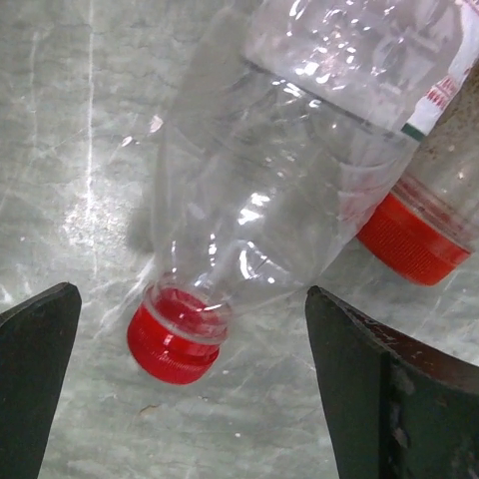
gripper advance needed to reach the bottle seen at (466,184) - 1cm
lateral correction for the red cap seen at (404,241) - right
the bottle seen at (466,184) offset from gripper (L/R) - 8cm right
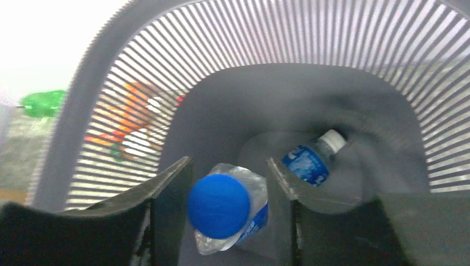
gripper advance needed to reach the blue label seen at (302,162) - 10cm
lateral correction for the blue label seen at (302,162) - right
